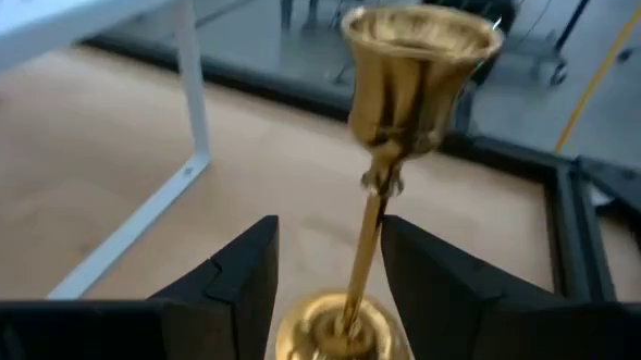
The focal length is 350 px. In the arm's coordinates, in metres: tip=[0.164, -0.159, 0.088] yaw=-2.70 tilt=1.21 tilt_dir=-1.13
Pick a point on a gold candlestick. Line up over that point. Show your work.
Gold candlestick: at (415, 62)
Where the gripper would land: (314, 339)
Gap right in the picture ≈ 0.013 m
Gap up in the picture ≈ -0.002 m
Picture right, in the arm's axes = (cos(yaw), sin(yaw)) = (cos(-2.70), sin(-2.70)) = (-0.904, -0.427)
Picture up, in the arm's axes = (-sin(yaw), cos(yaw)) = (0.427, -0.904)
Move = gap right × picture right + gap up × picture up = 0.013 × (-0.904, -0.427) + (-0.002) × (0.427, -0.904) = (-0.013, -0.004) m
New position = tip + move = (0.164, -0.159) + (-0.013, -0.004) = (0.151, -0.163) m
Distance to move = √((-0.013)² + (-0.004)²) = 0.014 m
Already lined up (within 0.02 m)? 0.014 < 0.02, so yes
